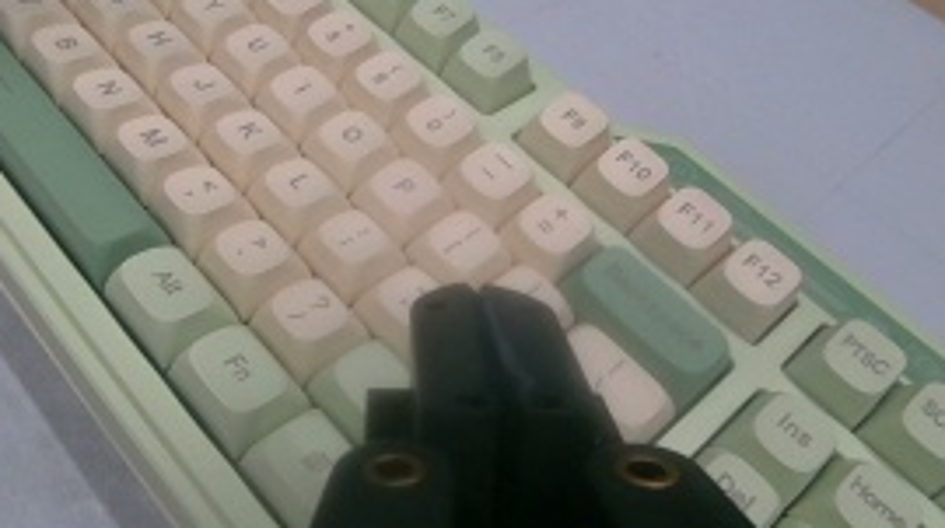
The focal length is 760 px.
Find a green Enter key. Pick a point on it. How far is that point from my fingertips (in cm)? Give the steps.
Where the fingertips would meet: pixel (471, 372), depth ≈ 11.2 cm
Green Enter key: pixel (645, 323), depth ≈ 15.7 cm
Ahead = object depth − fingertip depth = 15.7 − 11.2 = 4.5 cm
Right of the fingertips ≈ 4.0 cm
Down from the fingertips ≈ -0.8 cm
Distance = √(ahead² + right² + down²) = √(4.5² + 4.0² + (-0.8)²) = 6.1 cm
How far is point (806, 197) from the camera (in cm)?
24.8
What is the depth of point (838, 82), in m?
0.291
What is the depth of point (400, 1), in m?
0.203
